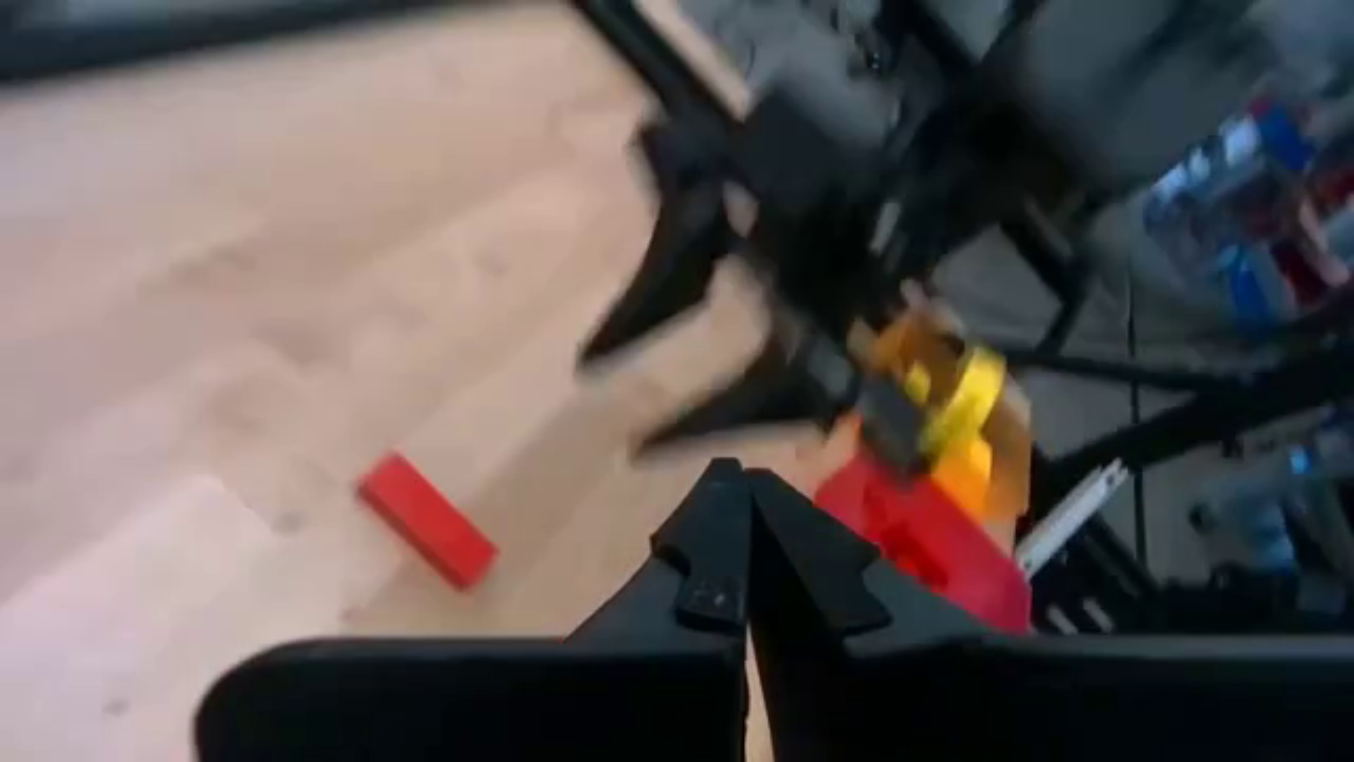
Edge to edge, the red block seen at (396, 490) spans 27 mm.
By my estimate, the red block seen at (396, 490) is 352 mm from the camera.
The span of the red block seen at (396, 490) along its longest direction is 78 mm.
